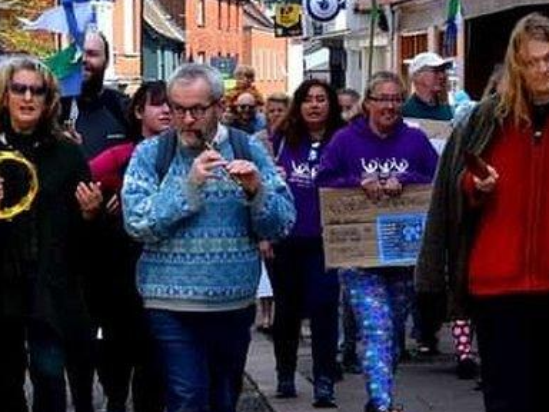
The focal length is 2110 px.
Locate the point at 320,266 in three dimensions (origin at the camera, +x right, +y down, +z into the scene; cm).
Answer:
(25, 32, 1123)

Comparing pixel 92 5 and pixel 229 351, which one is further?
pixel 92 5

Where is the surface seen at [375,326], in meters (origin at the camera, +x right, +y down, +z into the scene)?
(0.47, 0.57, 9.98)

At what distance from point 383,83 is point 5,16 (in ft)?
151

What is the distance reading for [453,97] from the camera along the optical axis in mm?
15356

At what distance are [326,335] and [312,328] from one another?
0.08 m

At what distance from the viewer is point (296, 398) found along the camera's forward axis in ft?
37.9

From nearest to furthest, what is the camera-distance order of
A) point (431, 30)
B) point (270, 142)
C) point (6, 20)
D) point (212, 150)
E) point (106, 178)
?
point (212, 150), point (106, 178), point (270, 142), point (431, 30), point (6, 20)

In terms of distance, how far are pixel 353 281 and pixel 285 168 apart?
1.67 meters

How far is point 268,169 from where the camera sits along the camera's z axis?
7.85 m

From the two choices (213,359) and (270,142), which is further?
(270,142)

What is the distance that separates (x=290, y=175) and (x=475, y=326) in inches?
155

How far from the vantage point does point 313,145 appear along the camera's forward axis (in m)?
11.7

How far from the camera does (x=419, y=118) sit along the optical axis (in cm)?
1299

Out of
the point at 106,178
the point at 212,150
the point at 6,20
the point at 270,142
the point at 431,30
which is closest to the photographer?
the point at 212,150

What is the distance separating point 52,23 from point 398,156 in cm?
529

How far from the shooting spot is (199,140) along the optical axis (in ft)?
25.5

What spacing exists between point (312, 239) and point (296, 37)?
39947 mm

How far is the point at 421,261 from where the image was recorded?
7760 mm

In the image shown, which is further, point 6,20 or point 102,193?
point 6,20

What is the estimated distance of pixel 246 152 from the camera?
7.86 m

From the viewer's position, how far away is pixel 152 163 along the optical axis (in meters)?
7.84

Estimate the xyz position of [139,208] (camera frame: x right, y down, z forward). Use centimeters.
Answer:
(-49, 1, 773)
